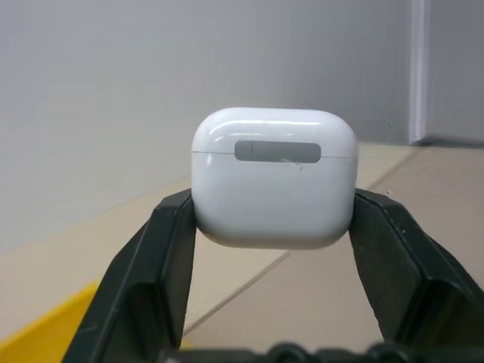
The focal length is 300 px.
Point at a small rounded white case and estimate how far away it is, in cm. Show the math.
Pixel: (274, 169)
Edges: (192, 176), (354, 181)
Size in pixels = √((354 - 192)² + (181 - 176)²) = 162 px
Real size ≈ 4.7 cm
Distance from the camera = focal length × real size / size in pixels = 300 × 4.7 / 162 = 8.7 cm
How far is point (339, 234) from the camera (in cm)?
8.6
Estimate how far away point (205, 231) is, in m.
0.090
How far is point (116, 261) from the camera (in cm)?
6.5
